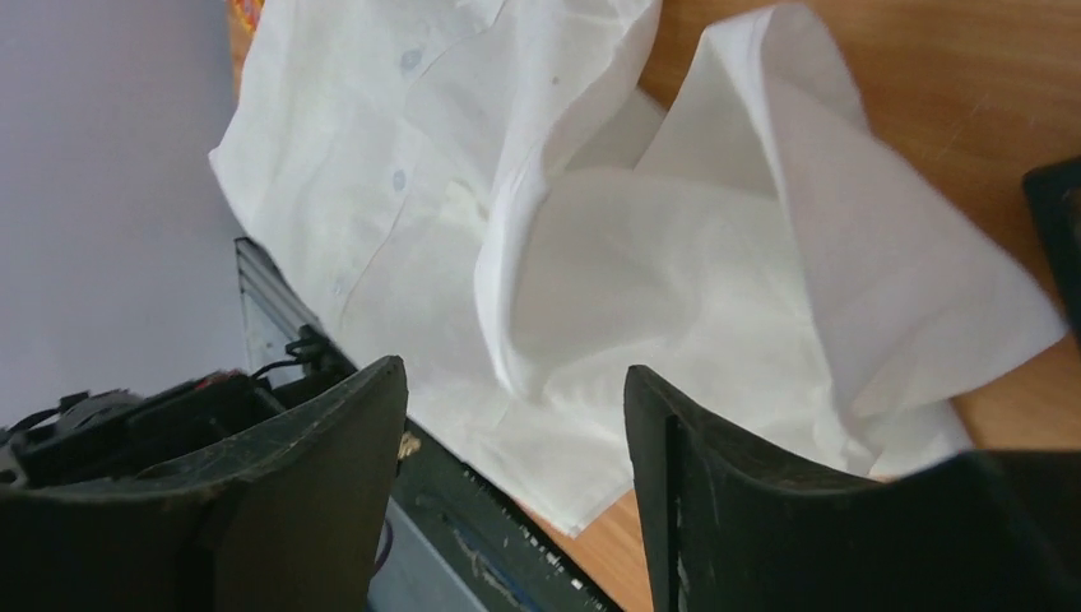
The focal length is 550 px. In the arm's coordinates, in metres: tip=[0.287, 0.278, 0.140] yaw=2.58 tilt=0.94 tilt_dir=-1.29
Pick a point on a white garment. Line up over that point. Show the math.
White garment: pixel (752, 260)
Where the gripper would land: (673, 304)
Gap right in the picture ≈ 0.021 m
Gap up in the picture ≈ 0.017 m
Picture right, in the arm's axes = (cos(yaw), sin(yaw)) = (cos(2.58), sin(2.58)) = (-0.846, 0.533)
Picture up, in the arm's axes = (-sin(yaw), cos(yaw)) = (-0.533, -0.846)
Move = gap right · picture right + gap up · picture up = 0.021 · (-0.846, 0.533) + 0.017 · (-0.533, -0.846) = (-0.027, -0.003) m
New position = tip + move = (0.287, 0.278) + (-0.027, -0.003) = (0.260, 0.275) m
Distance to move = √((-0.027)² + (-0.003)²) = 0.027 m
Lined up before the move (within 0.02 m)? 0.027 ≥ 0.02, so no
